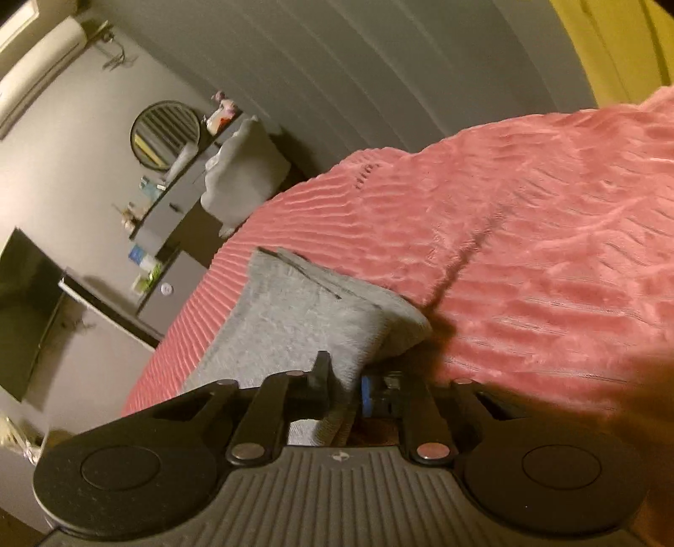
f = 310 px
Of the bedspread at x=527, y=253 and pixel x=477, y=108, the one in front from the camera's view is the bedspread at x=527, y=253.
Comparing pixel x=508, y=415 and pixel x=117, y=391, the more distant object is pixel x=117, y=391.
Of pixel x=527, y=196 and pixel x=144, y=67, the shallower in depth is pixel x=527, y=196.
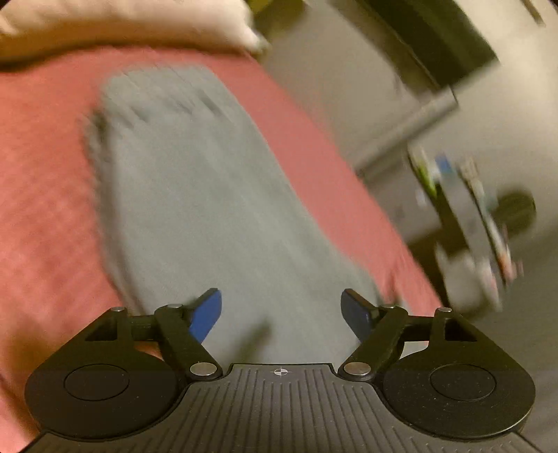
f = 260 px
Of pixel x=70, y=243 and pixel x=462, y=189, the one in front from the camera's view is pixel x=70, y=243.
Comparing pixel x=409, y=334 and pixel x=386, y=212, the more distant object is pixel x=386, y=212.
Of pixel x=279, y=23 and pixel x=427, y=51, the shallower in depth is pixel x=427, y=51.
